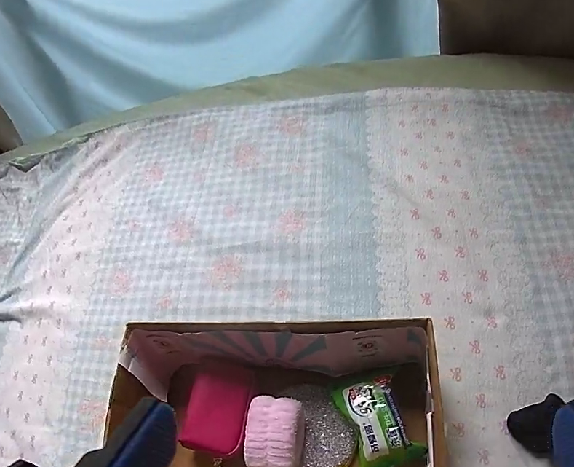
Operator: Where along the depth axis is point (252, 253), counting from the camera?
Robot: 58 centimeters
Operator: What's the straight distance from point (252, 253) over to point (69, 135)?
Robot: 61 centimeters
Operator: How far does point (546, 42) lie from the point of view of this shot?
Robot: 68 centimeters
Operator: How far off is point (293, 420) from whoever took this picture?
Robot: 39 centimeters
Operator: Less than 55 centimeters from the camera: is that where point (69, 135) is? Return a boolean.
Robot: false
